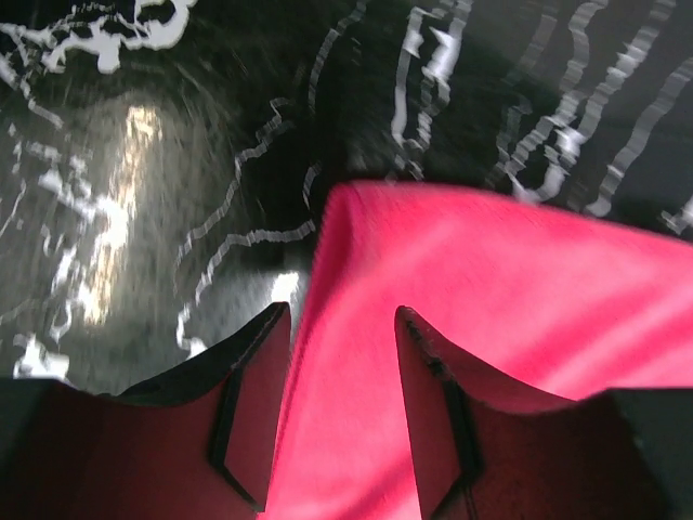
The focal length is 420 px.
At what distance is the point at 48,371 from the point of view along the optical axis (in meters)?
0.164

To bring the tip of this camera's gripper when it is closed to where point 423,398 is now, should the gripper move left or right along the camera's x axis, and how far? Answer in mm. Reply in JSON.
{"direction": "right", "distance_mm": 20}

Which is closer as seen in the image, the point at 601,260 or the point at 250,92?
the point at 250,92

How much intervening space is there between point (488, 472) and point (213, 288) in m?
0.130

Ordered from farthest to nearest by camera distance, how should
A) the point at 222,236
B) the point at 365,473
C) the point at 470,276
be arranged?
the point at 365,473, the point at 470,276, the point at 222,236

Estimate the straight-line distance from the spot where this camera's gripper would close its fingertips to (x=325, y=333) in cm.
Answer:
3.5

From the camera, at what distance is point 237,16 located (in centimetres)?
13.1

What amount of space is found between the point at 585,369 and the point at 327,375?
0.133m

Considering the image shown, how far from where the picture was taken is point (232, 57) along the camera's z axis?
0.135 metres

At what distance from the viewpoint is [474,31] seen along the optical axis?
0.483 feet

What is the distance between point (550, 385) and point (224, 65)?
20.5cm

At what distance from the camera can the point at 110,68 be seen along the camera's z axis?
13.0 centimetres

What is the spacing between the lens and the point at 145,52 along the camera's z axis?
13.0 cm

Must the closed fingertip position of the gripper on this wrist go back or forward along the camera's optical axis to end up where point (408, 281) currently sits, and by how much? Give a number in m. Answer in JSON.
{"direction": "forward", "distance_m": 0.029}

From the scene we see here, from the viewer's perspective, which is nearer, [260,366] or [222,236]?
[260,366]

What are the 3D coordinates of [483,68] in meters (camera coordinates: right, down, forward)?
(0.049, -0.071, 0.153)

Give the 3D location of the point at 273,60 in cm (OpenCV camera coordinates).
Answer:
(-2.5, -6.7, 13.8)

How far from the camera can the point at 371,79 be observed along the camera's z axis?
0.481 feet

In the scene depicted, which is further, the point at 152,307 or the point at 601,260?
the point at 601,260

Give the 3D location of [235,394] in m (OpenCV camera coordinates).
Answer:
(-0.021, 0.025, 0.080)

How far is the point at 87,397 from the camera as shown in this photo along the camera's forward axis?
0.041 metres

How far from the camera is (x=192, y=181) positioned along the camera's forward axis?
148 millimetres

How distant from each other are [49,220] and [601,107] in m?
0.212

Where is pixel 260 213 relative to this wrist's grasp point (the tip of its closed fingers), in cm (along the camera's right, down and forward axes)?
(-3.1, -3.8, 0.8)

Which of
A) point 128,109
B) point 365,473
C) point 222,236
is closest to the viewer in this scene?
point 128,109

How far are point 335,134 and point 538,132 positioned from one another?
3.24 inches

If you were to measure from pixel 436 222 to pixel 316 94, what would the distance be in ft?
0.220
